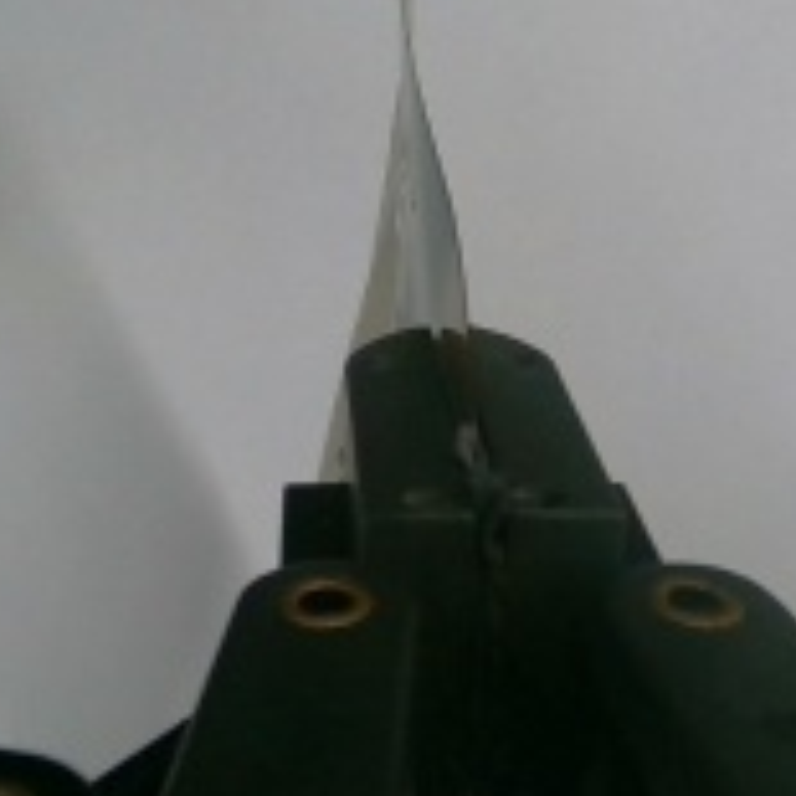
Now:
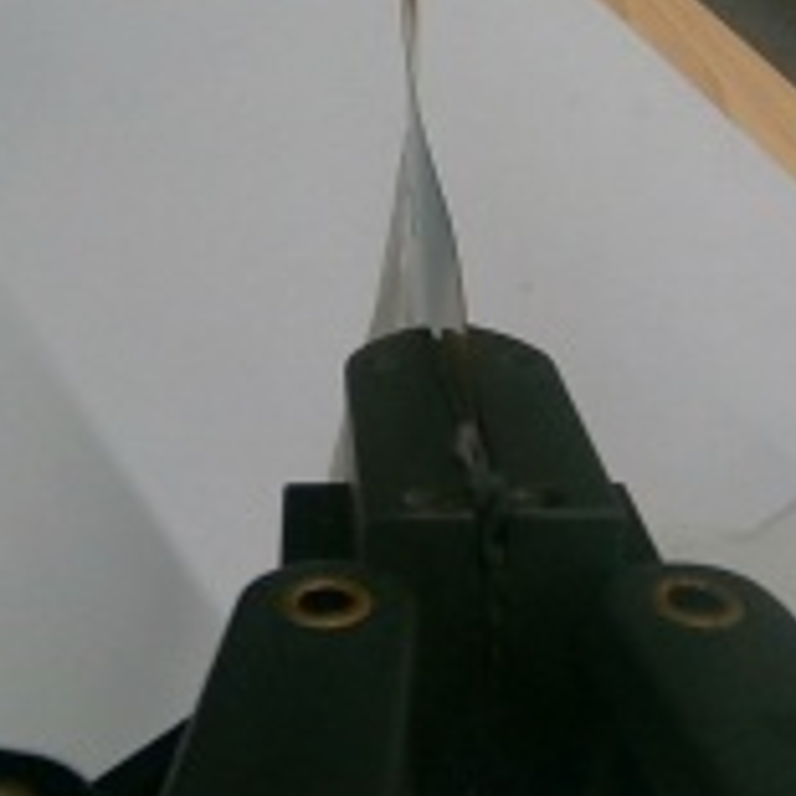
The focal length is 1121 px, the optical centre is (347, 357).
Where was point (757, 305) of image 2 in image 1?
out of view
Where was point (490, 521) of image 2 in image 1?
on the gripper
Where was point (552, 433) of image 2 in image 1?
on the gripper
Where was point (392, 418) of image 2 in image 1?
on the gripper
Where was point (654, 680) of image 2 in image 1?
on the gripper
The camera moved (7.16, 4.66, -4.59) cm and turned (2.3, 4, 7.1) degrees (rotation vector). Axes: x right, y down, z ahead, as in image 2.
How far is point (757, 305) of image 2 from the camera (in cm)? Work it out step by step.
Match in image 1: out of view, so can't triangulate
Depth by eye: about 42.4 cm
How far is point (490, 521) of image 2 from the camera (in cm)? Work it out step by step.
Match in image 1: it moves with the camera, so can't triangulate
Depth by eye: about 8.2 cm
